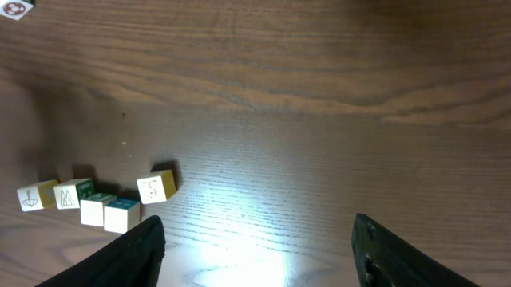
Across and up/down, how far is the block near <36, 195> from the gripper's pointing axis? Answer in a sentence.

Move the gripper 10.5 in to the left and 4.7 in down.

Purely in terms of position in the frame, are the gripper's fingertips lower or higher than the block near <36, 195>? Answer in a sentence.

In the frame, the gripper's fingertips appear lower than the block near <36, 195>.

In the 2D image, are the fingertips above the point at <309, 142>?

No.

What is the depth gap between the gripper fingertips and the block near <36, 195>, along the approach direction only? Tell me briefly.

The block near <36, 195>: 7.3 in.

